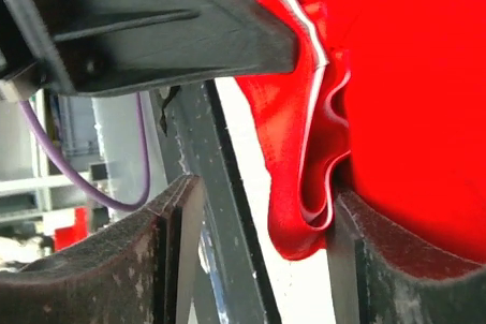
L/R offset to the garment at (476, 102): 4.5 centimetres to the right
